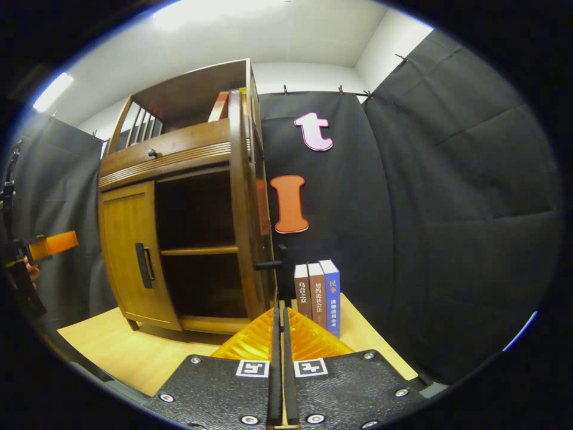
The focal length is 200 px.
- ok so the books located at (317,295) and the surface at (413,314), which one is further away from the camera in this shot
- the surface at (413,314)
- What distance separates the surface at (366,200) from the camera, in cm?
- 93.4 cm
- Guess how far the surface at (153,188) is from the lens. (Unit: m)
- 0.441 m
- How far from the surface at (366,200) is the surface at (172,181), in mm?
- 876 mm
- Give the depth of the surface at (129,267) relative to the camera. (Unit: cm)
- 42.5 cm
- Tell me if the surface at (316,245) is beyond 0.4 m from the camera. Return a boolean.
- true
